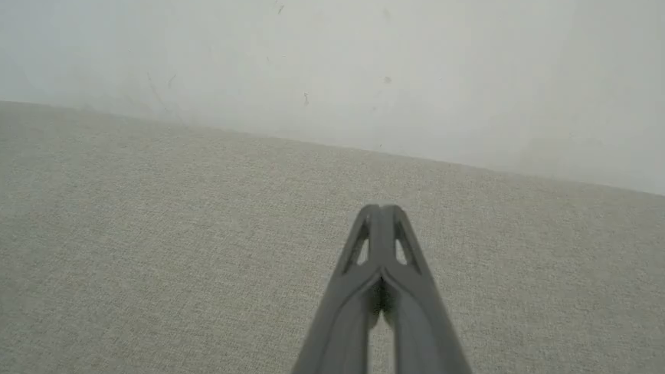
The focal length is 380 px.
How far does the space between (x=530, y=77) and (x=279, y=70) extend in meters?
0.361

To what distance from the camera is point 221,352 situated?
0.239 metres

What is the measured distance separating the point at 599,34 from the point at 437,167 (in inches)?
10.50

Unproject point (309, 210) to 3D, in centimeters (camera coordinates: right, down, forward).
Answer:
(-2.1, 2.1, 34.5)

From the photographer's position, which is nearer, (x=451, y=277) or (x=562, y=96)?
(x=451, y=277)

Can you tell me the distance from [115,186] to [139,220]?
2.56 inches

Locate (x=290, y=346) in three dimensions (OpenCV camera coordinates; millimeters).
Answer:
(-25, 97, 240)

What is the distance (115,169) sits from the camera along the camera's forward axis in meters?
0.399

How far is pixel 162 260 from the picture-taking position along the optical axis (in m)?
0.295

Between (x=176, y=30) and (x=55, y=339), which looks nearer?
(x=55, y=339)

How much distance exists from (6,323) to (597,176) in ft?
2.193

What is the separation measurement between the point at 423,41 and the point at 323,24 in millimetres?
138

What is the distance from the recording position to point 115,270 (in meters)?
0.288

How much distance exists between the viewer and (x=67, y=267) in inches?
11.46

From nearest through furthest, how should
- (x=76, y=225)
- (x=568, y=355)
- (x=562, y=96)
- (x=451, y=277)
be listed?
(x=568, y=355)
(x=451, y=277)
(x=76, y=225)
(x=562, y=96)

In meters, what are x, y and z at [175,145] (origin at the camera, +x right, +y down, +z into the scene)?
(-0.175, -0.047, 0.448)

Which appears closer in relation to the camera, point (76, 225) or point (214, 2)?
point (76, 225)

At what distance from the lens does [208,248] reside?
0.305 meters

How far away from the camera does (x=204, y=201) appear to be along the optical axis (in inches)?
13.98

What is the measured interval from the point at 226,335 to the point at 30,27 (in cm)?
69.7

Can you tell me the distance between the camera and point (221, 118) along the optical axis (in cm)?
66.2

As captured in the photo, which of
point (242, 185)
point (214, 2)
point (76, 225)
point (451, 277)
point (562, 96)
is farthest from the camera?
point (214, 2)

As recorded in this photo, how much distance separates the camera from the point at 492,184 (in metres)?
0.396
